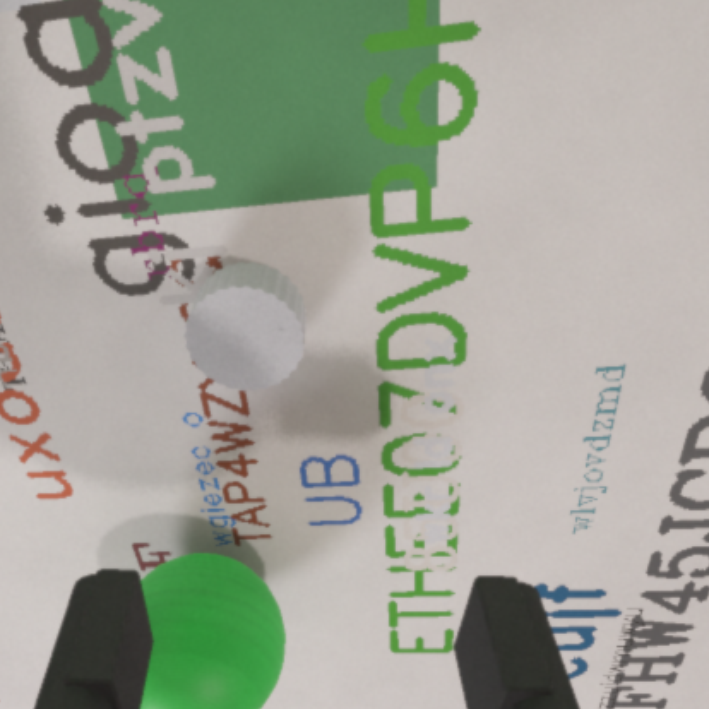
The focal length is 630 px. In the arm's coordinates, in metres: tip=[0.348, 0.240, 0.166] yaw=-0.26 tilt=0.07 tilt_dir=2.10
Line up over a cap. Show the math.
Cap: at (247, 327)
Spot straight below the gripper: (313, 414)
Offset right in the image ≈ -0.018 m
Offset up in the image ≈ 0.038 m
Image right, in the arm's axes = (cos(yaw), sin(yaw)) = (cos(-0.26), sin(-0.26)) = (0.966, -0.257)
Image up, in the arm's axes = (-sin(yaw), cos(yaw)) = (0.257, 0.966)
Move = offset right × image right + offset up × image up = -0.018 × (0.966, -0.257) + 0.038 × (0.257, 0.966) = (-0.008, 0.041) m
New position = tip + move = (0.348, 0.240) + (-0.008, 0.041) = (0.340, 0.281) m
Distance to move = √((-0.008)² + 0.041²) = 0.042 m
Lined up already (within 0.02 m)? 0.042 ≥ 0.02, so no
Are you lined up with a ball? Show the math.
Ball: at (209, 646)
Spot straight below the gripper: (313, 414)
Offset right in the image ≈ -0.027 m
Offset up in the image ≈ -0.053 m
Image right, in the arm's axes = (cos(yaw), sin(yaw)) = (cos(-0.26), sin(-0.26)) = (0.966, -0.257)
Image up, in the arm's axes = (-sin(yaw), cos(yaw)) = (0.257, 0.966)
Move = offset right × image right + offset up × image up = -0.027 × (0.966, -0.257) + (-0.053) × (0.257, 0.966) = (-0.040, -0.044) m
New position = tip + move = (0.348, 0.240) + (-0.040, -0.044) = (0.308, 0.196) m
Distance to move = √((-0.040)² + (-0.044)²) = 0.059 m
Lined up (within 0.02 m)? 0.059 ≥ 0.02, so no
